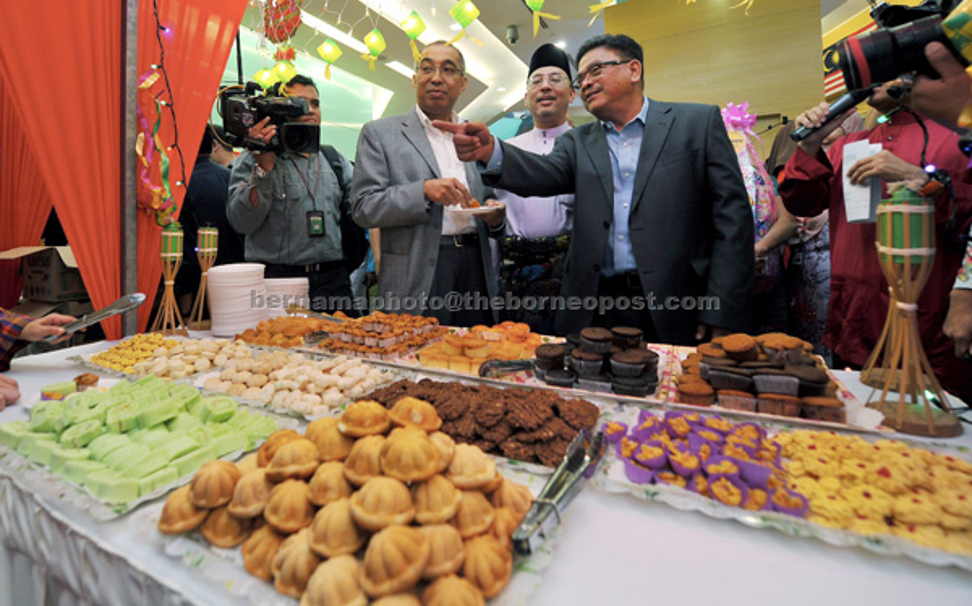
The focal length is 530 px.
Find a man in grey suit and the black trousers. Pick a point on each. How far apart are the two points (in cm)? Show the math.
Man in grey suit: pixel (640, 204), depth ~ 135.0 cm
Black trousers: pixel (619, 308), depth ~ 139.0 cm
Offset in the image plane ~ 26.6 cm
Depth offset = 139.0 - 135.0 = 4.0 cm
Distance = sqrt(offset in the image plane**2 + depth offset**2) = sqrt(26.6**2 + 4.0**2) = 26.9 cm
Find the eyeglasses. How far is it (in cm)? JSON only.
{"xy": [596, 70], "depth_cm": 135.5}
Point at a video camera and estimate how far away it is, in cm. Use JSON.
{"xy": [279, 115], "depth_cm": 146.5}
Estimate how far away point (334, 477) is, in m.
0.584
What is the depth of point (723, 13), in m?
2.517
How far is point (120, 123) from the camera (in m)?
1.306
